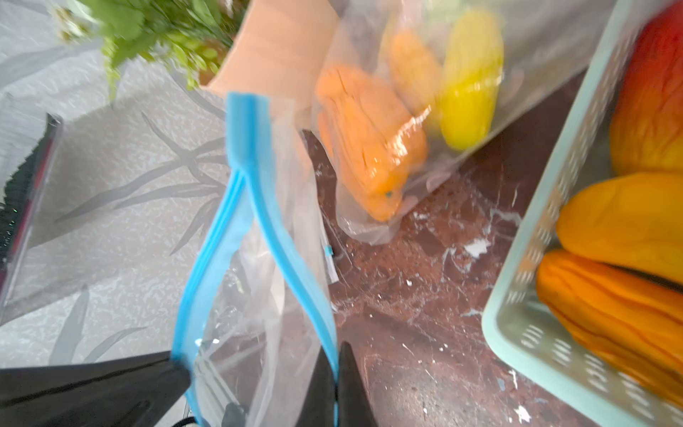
i need the depth for pixel (217, 120)
Answer:
0.624 m.
Which is farther away in this picture, pixel (357, 200) or pixel (175, 85)?
Answer:
Pixel (175, 85).
Pixel (567, 204) vs pixel (104, 331): is the first one nearer the camera? Write 1 for yes and 0 for no.
Answer:
1
Work out how far pixel (140, 323) is from the camera's viewpoint.
Answer:
0.546 m.
From pixel (217, 120), how far is pixel (175, 85)?
Answer:
0.107 m.
Depth reading at pixel (134, 170)?
Answer:
0.520 m.
